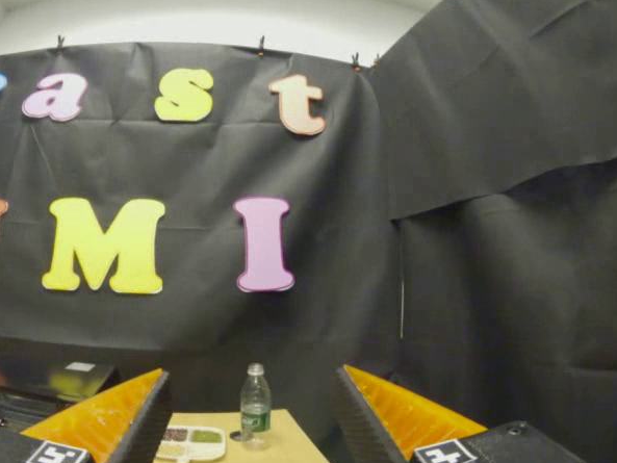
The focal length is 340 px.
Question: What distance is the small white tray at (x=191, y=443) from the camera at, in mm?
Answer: It's about 545mm away.

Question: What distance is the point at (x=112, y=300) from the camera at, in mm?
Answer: It's about 811mm away.

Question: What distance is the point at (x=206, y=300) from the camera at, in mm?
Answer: It's about 892mm away.

